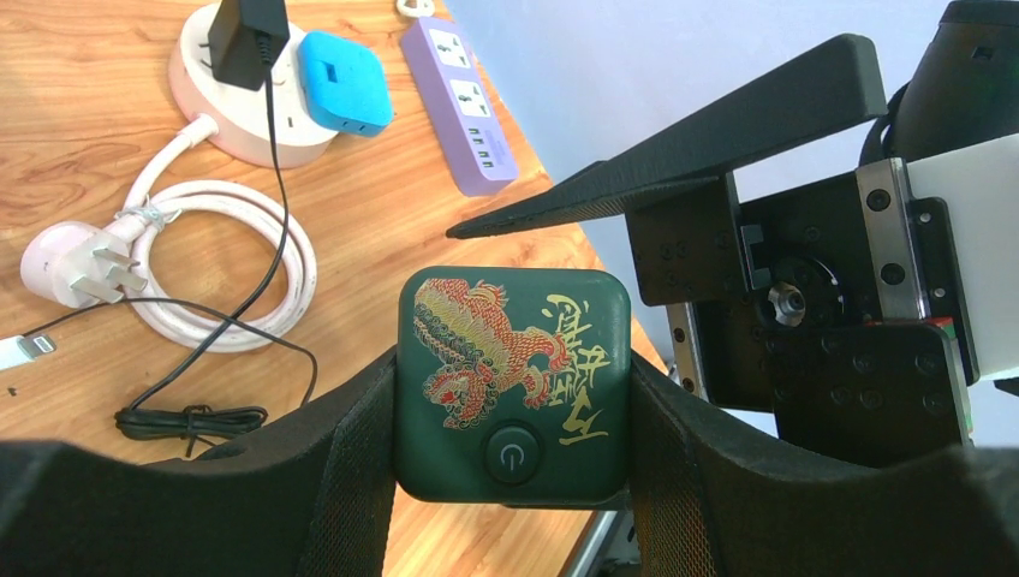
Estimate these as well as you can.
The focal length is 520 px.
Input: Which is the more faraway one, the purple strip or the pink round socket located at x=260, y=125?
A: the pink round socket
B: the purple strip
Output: B
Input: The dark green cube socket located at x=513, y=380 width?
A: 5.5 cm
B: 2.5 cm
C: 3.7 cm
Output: A
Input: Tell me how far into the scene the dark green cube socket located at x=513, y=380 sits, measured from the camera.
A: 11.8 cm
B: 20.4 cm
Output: A
